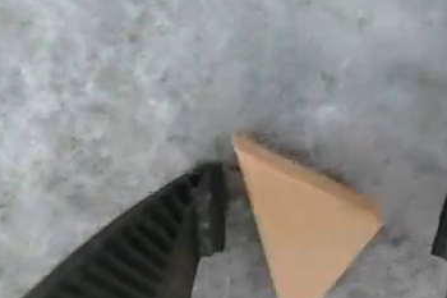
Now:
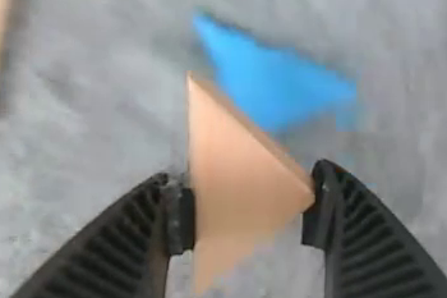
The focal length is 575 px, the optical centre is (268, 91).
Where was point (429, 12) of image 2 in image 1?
out of view
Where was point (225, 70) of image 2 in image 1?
out of view
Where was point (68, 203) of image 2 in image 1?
[139, 49]
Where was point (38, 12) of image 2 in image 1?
out of view
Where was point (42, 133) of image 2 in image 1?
out of view
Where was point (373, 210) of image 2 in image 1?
on the gripper
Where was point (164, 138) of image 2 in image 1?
out of view
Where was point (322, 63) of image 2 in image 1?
out of view
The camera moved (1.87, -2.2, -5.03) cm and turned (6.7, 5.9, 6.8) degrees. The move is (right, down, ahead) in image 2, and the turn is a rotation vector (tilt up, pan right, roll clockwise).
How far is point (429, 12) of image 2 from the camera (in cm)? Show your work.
In image 1: out of view, so can't triangulate
Depth ≈ 16.5 cm
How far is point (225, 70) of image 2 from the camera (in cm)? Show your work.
In image 1: out of view, so can't triangulate
Depth ≈ 14.8 cm
